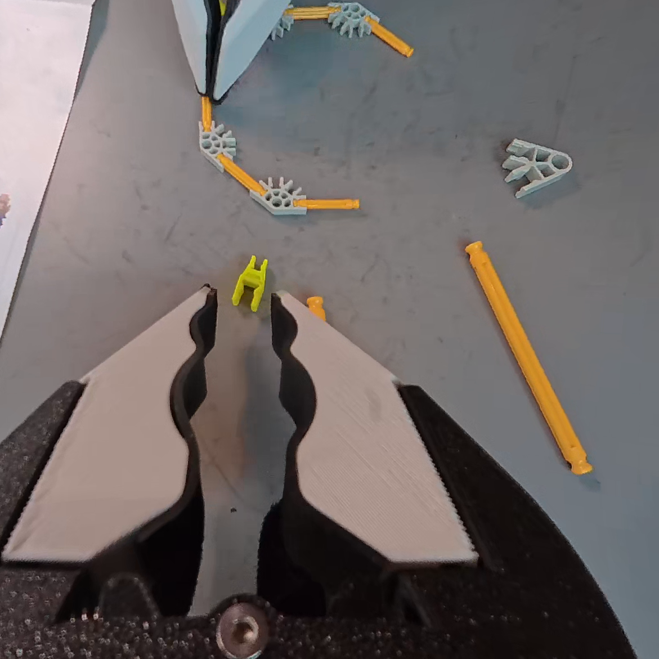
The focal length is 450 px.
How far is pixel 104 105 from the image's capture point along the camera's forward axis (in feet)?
0.586

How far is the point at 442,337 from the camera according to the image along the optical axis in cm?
17.6

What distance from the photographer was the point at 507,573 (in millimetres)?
67

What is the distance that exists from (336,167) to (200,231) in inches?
2.39

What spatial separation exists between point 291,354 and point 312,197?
97 mm

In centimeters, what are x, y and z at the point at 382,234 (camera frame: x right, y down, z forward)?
(1.8, -3.6, 18.3)

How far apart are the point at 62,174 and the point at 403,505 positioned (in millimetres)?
176

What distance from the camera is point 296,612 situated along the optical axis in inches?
5.55

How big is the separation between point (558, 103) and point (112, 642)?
240 mm

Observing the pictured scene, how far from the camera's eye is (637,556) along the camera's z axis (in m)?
0.165

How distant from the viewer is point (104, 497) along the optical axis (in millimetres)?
66

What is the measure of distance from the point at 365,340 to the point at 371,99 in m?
0.104

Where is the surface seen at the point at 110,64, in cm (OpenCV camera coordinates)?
(-9.5, -11.4, 18.4)

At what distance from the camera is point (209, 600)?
0.451 feet

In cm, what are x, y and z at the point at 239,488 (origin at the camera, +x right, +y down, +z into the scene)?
(-3.1, 5.4, 14.9)

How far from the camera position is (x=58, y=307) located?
154 millimetres

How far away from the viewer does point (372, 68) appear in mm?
203
